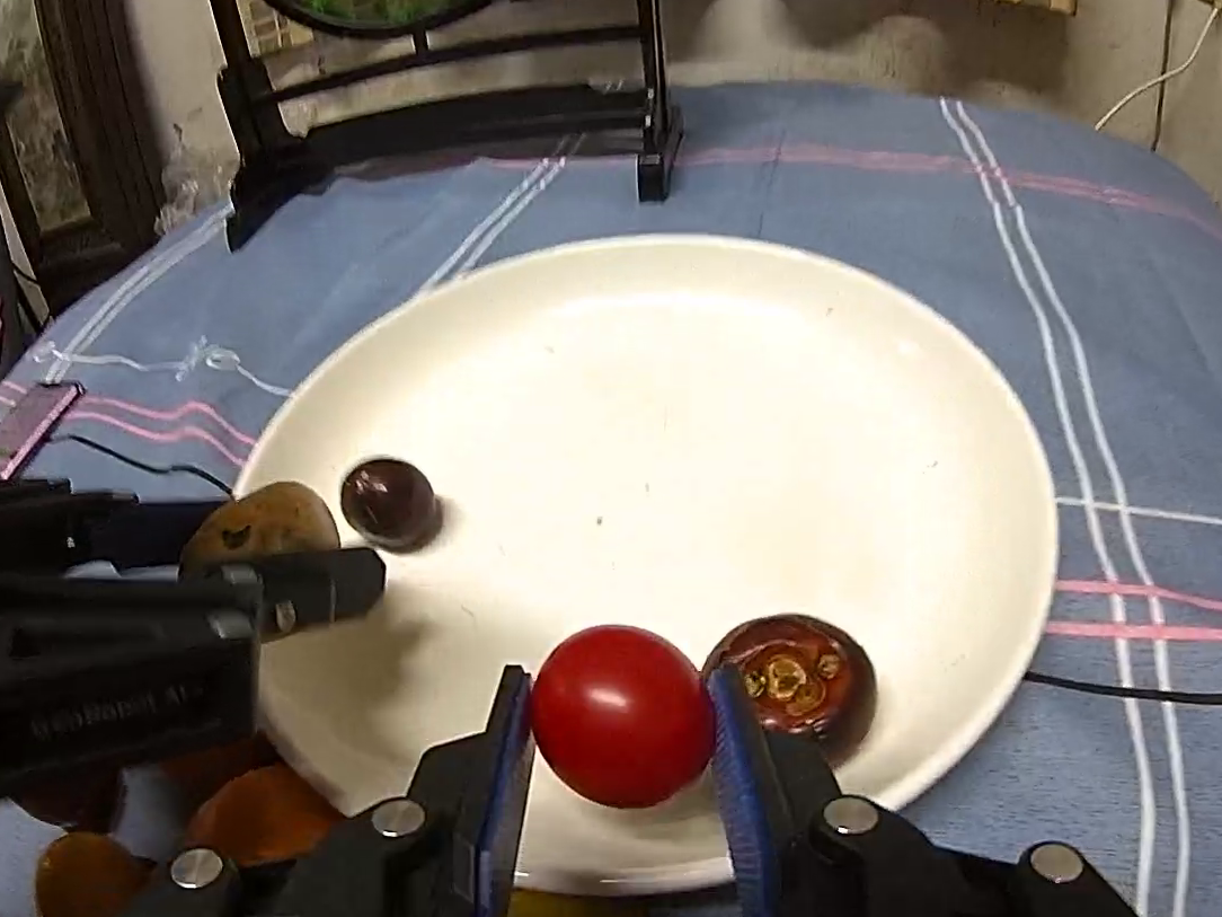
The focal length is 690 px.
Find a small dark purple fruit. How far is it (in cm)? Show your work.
Location: (389, 496)
Opposite edges: (362, 463), (420, 549)
Size in the image = sqrt((420 - 362)^2 + (549 - 463)^2) = 104 px
True size ≈ 3.3 cm
Distance from the camera = focal length * true size / size in the image = 690 * 3.3 / 104 = 21.9 cm
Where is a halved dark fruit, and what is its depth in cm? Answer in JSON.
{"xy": [795, 676], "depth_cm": 14.8}
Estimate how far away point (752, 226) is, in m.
0.350
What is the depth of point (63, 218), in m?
1.169
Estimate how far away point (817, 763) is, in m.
0.088
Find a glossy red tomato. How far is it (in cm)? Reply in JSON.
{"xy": [622, 714], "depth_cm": 10.4}
